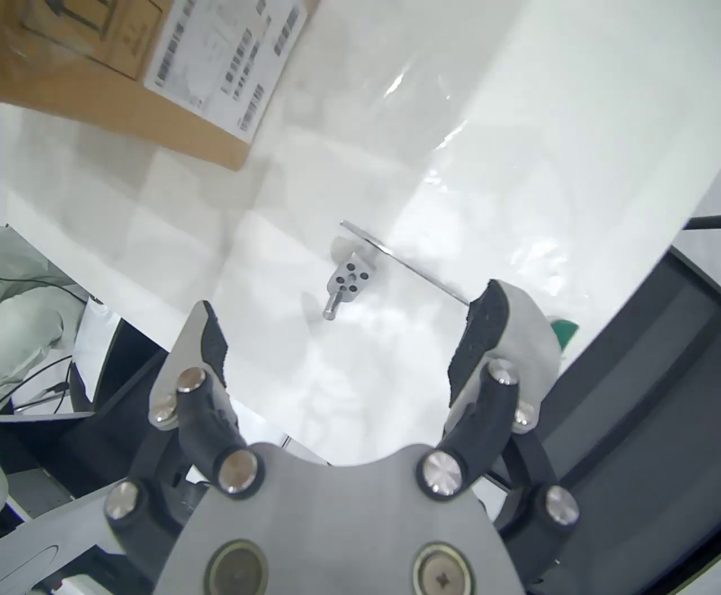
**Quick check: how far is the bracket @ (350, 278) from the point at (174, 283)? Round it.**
18 centimetres.

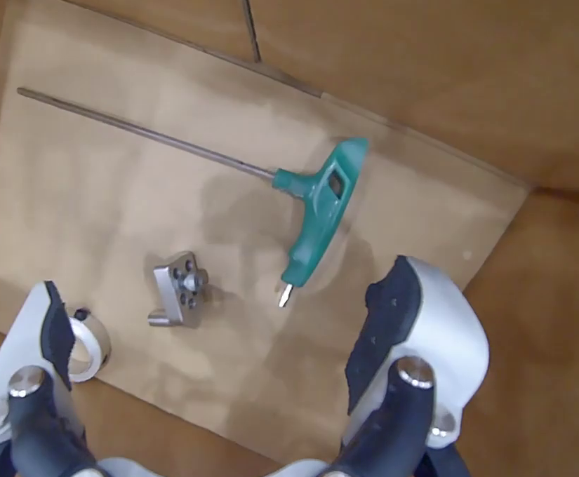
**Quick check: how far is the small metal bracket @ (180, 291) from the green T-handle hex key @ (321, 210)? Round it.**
8 centimetres.

